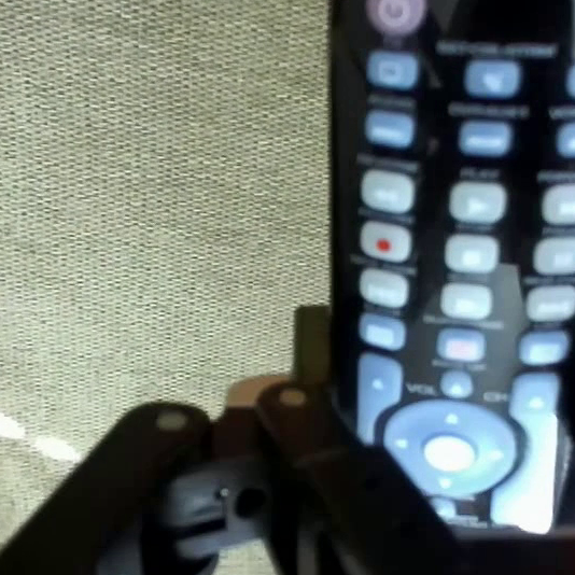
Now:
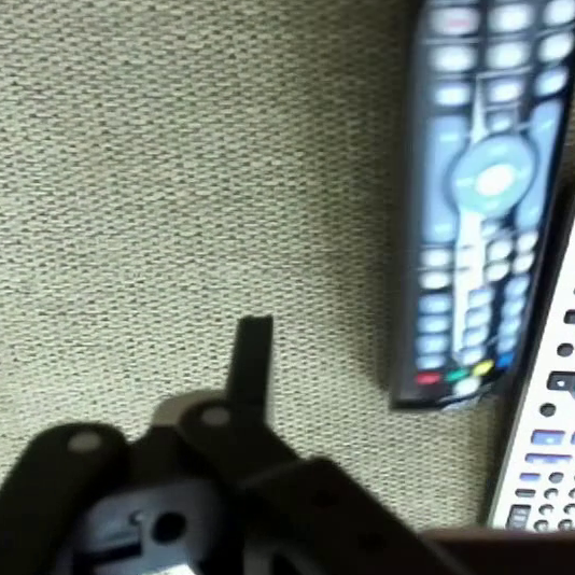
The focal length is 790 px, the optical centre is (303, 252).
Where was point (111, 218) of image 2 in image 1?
[82, 185]
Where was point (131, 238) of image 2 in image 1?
[94, 202]
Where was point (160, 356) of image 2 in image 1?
[101, 292]
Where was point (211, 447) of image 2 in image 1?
on the gripper
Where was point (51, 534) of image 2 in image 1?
on the gripper
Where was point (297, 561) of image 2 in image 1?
on the gripper
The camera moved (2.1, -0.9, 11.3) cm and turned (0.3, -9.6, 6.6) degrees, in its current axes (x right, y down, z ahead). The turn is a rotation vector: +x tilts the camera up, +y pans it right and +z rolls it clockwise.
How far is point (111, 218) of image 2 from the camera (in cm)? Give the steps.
Match in image 1: (82, 185)
Lens distortion: small
Without the rotation = (82, 185) rotated by (-0.3, 9.6, -6.6) degrees = (214, 209)
Shift in x = 214 - 111 = 103 px
Pixels from centre = 214 - 303 = -89 px
Depth = (focal length × move right - pixels from centre × move ahead) / shift = (790 × 2.1 - (-89) × 11.3) / 103 = (1659 - (-1005.7)) / 103 = 2664.7 / 103 = 25.9 cm
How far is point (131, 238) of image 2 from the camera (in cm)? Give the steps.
Match in image 1: (94, 202)
Lens distortion: small
Without the rotation = (94, 202) rotated by (-0.3, 9.6, -6.6) degrees = (227, 224)
Shift in x = 227 - 131 = 96 px
Pixels from centre = 227 - 303 = -76 px
Depth = (focal length × move right - pixels from centre × move ahead) / shift = (790 × 2.1 - (-76) × 11.3) / 96 = (1659 - (-858.8)) / 96 = 2517.8 / 96 = 26.2 cm
